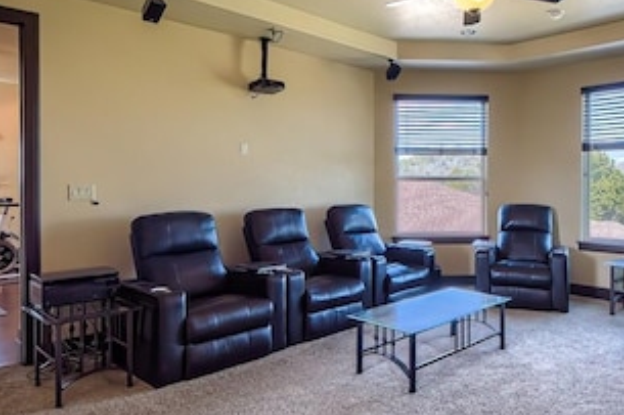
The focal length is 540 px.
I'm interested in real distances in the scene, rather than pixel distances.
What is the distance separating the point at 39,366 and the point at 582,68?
5539 millimetres

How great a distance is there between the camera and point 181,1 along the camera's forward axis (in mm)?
4318

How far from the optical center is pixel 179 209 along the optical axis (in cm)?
502

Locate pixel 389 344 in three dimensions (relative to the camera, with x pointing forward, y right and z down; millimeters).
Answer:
(4144, 623, 1031)

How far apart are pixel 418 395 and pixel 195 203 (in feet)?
9.01

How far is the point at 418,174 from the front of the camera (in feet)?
21.0

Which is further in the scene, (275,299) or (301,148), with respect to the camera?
(301,148)

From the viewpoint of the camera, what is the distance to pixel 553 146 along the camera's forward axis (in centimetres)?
579

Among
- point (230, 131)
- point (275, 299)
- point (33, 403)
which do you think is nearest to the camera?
point (33, 403)

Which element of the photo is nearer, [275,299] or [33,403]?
[33,403]

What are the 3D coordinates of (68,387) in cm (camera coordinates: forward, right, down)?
(381, -144, 110)

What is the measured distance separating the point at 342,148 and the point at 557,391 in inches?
145

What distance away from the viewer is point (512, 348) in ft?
13.0

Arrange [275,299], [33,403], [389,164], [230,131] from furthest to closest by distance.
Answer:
[389,164] → [230,131] → [275,299] → [33,403]

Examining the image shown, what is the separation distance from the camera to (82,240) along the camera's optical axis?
4.53 meters

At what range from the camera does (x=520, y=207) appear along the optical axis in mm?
5561

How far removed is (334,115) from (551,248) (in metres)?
2.76

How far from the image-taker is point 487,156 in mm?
6224

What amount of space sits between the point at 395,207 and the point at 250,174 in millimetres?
1881

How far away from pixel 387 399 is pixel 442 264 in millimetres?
3331

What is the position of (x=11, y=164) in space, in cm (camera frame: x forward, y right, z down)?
(873, -413, -66)

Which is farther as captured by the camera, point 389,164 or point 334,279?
point 389,164

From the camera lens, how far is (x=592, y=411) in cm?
285
